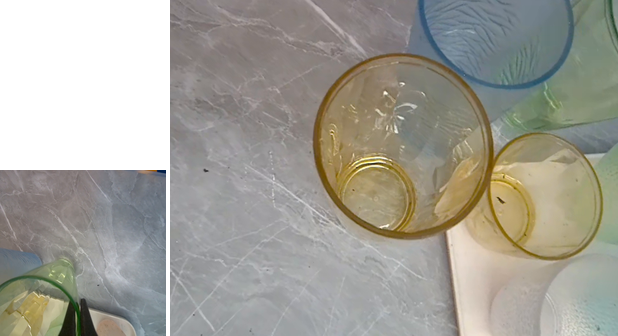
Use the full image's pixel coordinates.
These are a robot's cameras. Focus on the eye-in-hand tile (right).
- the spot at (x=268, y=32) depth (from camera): 0.350 m
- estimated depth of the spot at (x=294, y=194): 0.322 m
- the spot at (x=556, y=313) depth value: 0.225 m
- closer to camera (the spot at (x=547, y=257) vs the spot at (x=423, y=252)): the spot at (x=547, y=257)
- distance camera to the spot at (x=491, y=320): 0.314 m
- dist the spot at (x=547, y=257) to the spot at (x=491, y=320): 0.084 m
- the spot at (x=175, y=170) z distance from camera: 0.314 m
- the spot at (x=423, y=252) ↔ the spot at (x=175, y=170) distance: 0.194 m
